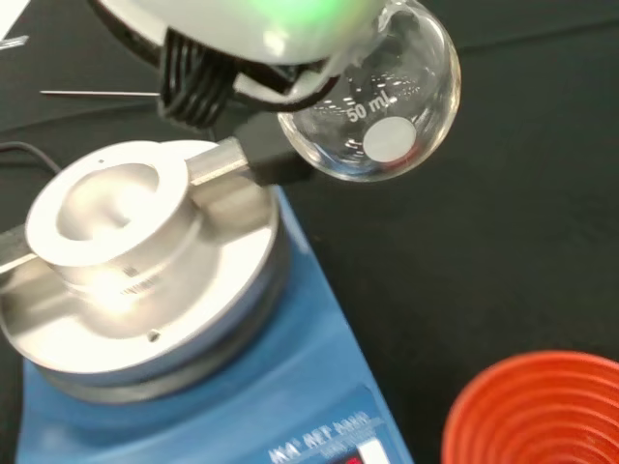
The spot at (x=528, y=75) closer than 20 cm to the lens? no
The spot at (x=416, y=420) closer than 16 cm to the lens? no
The spot at (x=473, y=301) closer than 20 cm to the lens? no
The spot at (x=249, y=342) closer than 14 cm to the lens? no
The spot at (x=17, y=275) closer than 50 cm to the lens? yes
The spot at (x=83, y=411) closer than 14 cm to the lens? no
Need depth of the spot at (x=541, y=133) from the camera. approx. 38.0 cm
